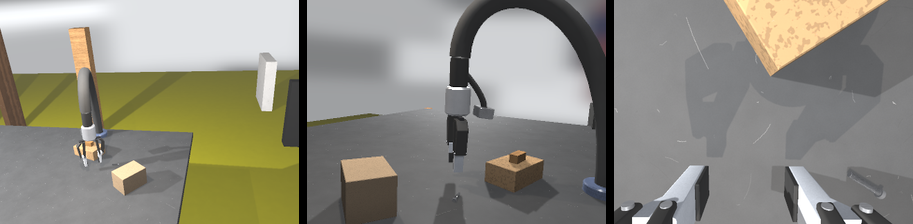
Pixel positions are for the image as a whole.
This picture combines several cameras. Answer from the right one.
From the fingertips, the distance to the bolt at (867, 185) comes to 10 centimeters.
